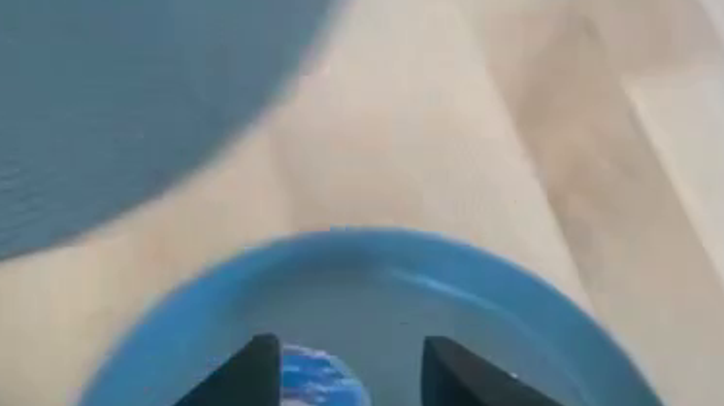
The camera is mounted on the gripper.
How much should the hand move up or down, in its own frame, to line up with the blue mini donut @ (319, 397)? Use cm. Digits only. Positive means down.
4.8

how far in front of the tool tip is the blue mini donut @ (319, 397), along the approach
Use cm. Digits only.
7.1

